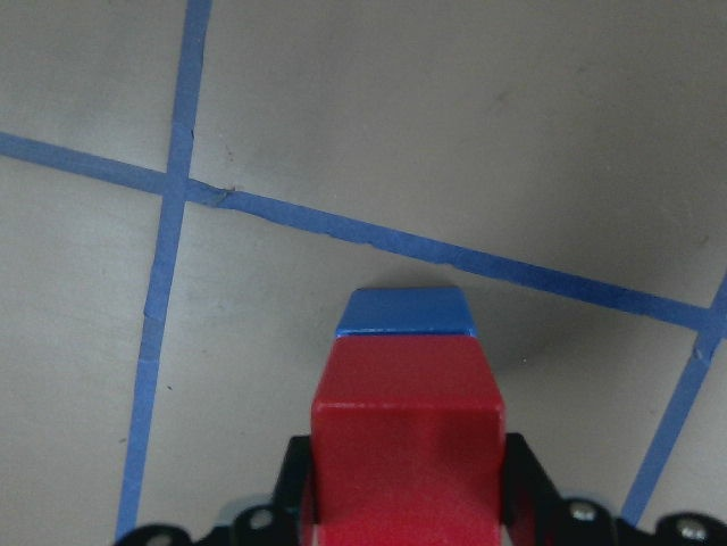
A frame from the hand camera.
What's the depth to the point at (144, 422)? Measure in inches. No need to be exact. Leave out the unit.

10

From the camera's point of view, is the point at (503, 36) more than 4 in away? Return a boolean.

True

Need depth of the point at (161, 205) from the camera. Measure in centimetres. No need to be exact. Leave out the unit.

23

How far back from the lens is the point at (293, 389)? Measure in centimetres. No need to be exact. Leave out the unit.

25

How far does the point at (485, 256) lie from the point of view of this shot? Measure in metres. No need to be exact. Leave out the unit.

0.22

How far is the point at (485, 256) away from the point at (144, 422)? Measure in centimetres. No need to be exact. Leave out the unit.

18

